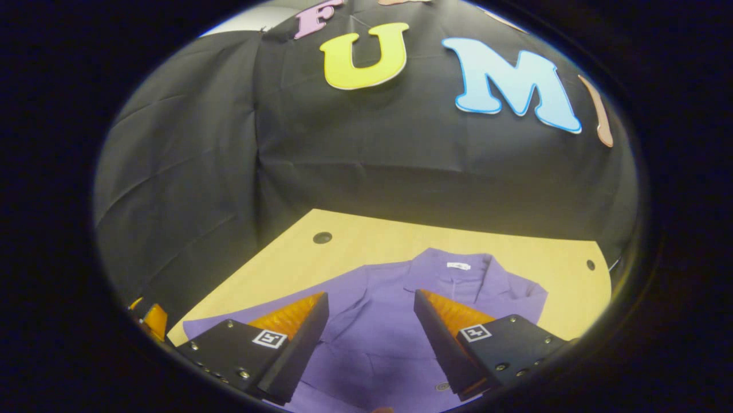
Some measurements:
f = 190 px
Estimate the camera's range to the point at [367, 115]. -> 44.6 cm
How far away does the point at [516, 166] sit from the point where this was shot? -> 32.4 cm
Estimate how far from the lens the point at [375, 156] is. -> 49.2 cm
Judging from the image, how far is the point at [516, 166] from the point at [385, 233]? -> 40.5 cm
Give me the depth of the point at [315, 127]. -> 52.9 cm
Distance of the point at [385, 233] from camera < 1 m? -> Yes
